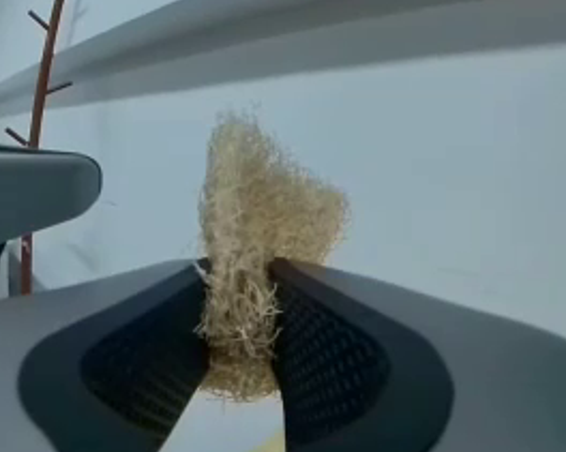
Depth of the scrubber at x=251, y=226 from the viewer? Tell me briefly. Close to 11.0 cm.
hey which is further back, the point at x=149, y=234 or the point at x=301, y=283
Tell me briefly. The point at x=149, y=234 is deeper.
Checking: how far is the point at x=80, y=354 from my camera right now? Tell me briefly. About 5.9 cm.
